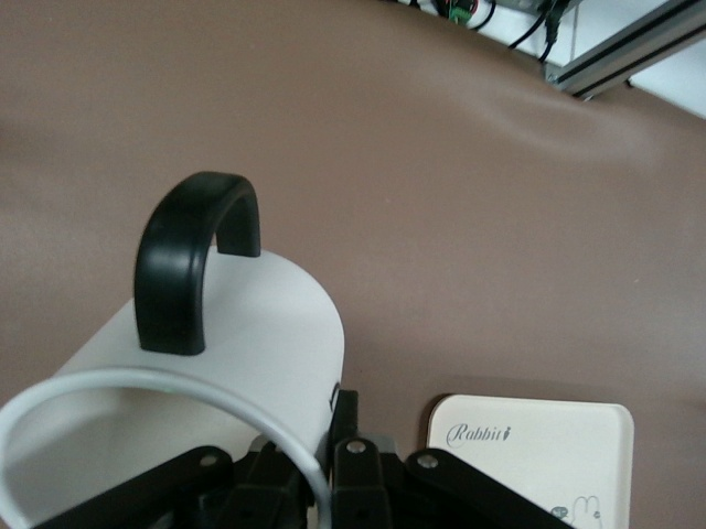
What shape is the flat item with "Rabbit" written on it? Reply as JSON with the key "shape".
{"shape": "rectangle with rounded corners"}

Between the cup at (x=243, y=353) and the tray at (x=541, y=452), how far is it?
527 millimeters

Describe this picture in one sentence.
A black gripper is at a white mug with a black handle above a brown surface, with a pale, rounded-corner item decorated with a rabbit drawing nearby and a metal bar and cables at the top.

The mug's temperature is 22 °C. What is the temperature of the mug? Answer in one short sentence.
The mug's temperature is 22 °C.

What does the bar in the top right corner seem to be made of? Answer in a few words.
Metal, probably aluminium.

